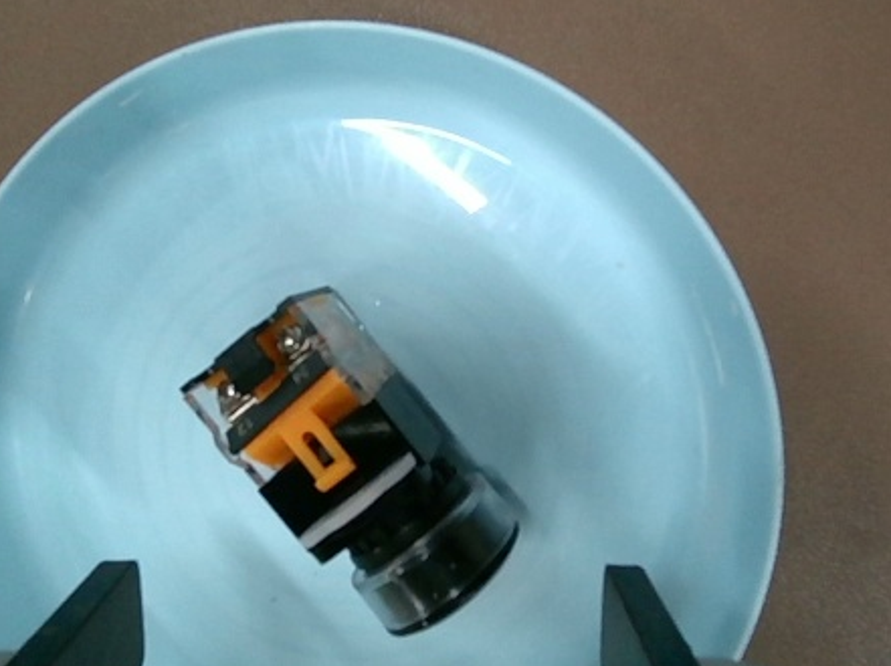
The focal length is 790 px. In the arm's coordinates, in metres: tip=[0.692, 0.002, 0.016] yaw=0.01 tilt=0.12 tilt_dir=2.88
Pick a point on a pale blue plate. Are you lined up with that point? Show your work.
Pale blue plate: pixel (532, 271)
Going straight down, the gripper lands at: (371, 606)
Error right in the image: about 0.034 m
Error up in the image: about 0.070 m
Image right, in the arm's axes = (cos(yaw), sin(yaw)) = (cos(0.01), sin(0.01)) = (1.000, 0.010)
Image up, in the arm's axes = (-sin(yaw), cos(yaw)) = (-0.010, 1.000)
Move = error right * image right + error up * image up = 0.034 * (1.000, 0.010) + 0.070 * (-0.010, 1.000) = (0.033, 0.070) m
Target = tip + move = (0.692, 0.002) + (0.033, 0.070) = (0.725, 0.072) m
Distance to move = sqrt(0.033^2 + 0.070^2) = 0.077 m
Lined up (within 0.02 m)? 0.077 >= 0.02, so no
